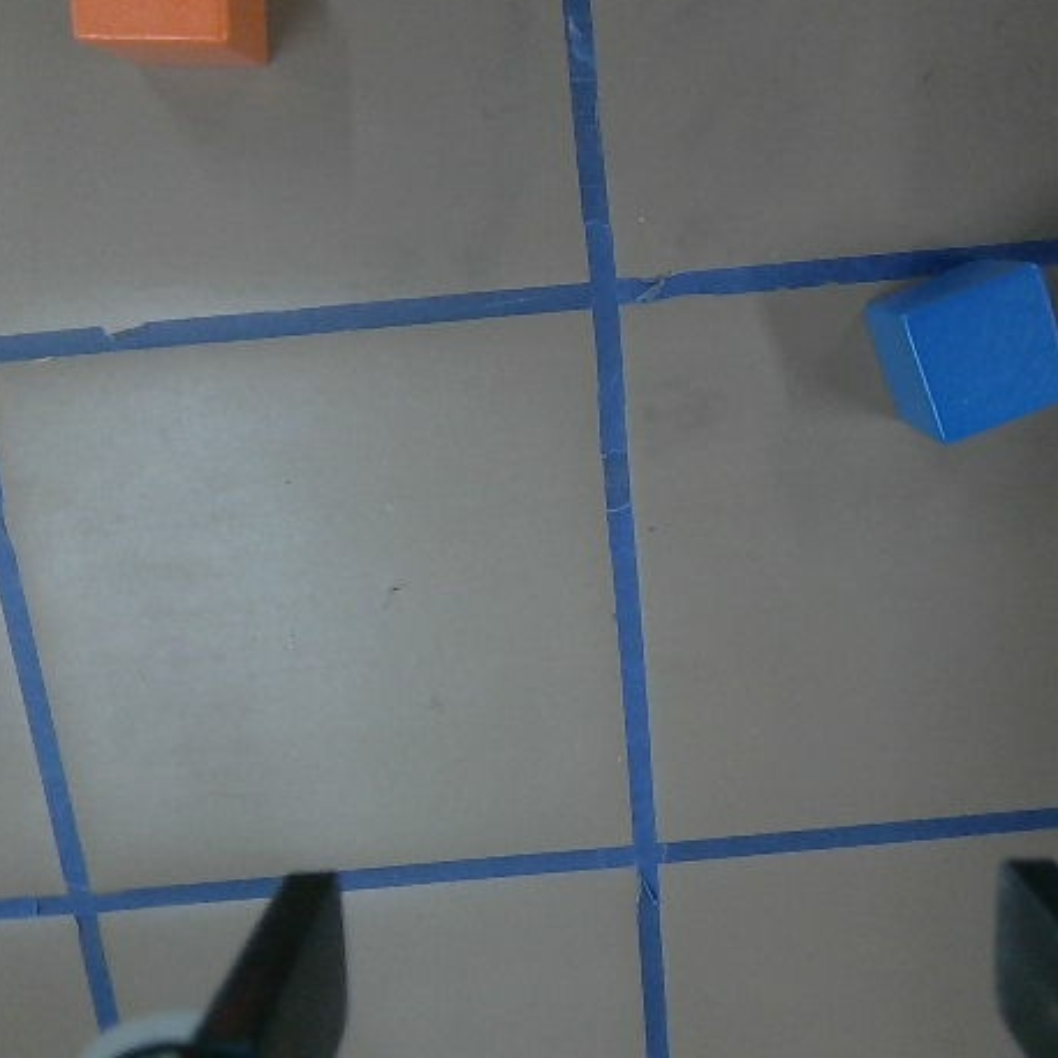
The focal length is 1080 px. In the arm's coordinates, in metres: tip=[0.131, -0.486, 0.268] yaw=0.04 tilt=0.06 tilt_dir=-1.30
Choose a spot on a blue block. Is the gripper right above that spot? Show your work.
Blue block: at (973, 357)
Spot straight below the gripper: (604, 527)
Gap right in the image ≈ 0.126 m
Gap up in the image ≈ 0.067 m
Image right, in the arm's axes = (cos(yaw), sin(yaw)) = (cos(0.04), sin(0.04)) = (0.999, 0.040)
Image up, in the arm's axes = (-sin(yaw), cos(yaw)) = (-0.040, 0.999)
Move = gap right × image right + gap up × image up = 0.126 × (0.999, 0.040) + 0.067 × (-0.040, 0.999) = (0.123, 0.072) m
Goal = tip + move = (0.131, -0.486) + (0.123, 0.072) = (0.254, -0.414) m
Length of the move = √(0.123² + 0.072²) = 0.143 m
Lined up (within 0.02 m)? 0.143 ≥ 0.02, so no
